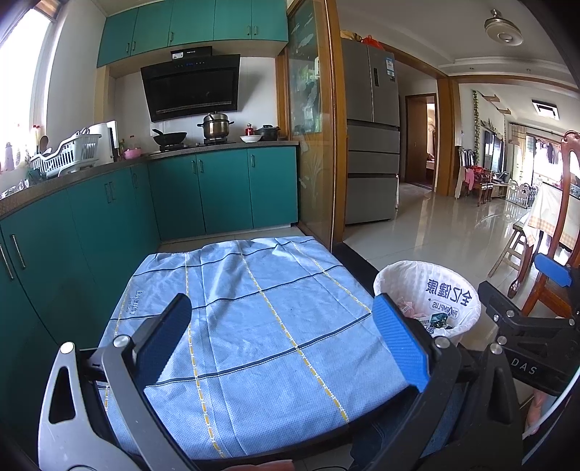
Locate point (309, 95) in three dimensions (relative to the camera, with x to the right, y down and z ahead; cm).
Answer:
(21.9, -105.5, 146.9)

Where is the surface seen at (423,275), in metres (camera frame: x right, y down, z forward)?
(0.408, 0.123, 0.533)

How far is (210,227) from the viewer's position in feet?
6.188

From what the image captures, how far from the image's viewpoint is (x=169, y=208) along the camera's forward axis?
5.636ft

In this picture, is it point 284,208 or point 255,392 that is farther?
point 284,208

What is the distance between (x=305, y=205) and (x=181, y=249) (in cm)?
111.4

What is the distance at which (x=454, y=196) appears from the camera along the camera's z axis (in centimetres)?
327.9

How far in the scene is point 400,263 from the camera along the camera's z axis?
0.542 meters

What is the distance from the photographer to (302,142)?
1785 millimetres

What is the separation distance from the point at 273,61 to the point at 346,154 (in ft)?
4.868

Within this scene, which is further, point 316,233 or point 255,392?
point 316,233

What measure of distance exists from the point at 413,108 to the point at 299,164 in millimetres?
3906

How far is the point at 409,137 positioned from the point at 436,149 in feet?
2.710

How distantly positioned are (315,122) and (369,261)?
108.3 centimetres

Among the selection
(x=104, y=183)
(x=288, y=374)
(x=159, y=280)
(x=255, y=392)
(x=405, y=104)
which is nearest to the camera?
(x=255, y=392)

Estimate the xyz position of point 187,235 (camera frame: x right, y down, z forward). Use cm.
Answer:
(-82.4, 2.4, 185.5)

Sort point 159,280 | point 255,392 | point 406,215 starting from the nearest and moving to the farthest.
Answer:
point 255,392 → point 159,280 → point 406,215

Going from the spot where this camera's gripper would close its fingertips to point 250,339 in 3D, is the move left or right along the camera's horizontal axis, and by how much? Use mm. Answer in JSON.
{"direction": "left", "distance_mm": 49}

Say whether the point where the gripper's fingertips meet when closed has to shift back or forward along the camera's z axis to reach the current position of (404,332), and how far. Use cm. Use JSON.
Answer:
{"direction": "back", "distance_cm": 5.2}

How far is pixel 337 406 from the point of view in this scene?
0.211 m

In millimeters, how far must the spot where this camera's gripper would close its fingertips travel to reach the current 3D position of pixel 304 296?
318

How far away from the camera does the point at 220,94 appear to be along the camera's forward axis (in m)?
1.791

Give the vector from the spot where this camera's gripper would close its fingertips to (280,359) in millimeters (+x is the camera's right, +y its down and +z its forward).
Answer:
(0, 153, 162)

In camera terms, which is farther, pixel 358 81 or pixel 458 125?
pixel 458 125

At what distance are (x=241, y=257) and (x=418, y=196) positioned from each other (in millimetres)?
3713

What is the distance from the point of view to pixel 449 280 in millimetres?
473

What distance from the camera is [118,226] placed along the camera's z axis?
3.217 ft
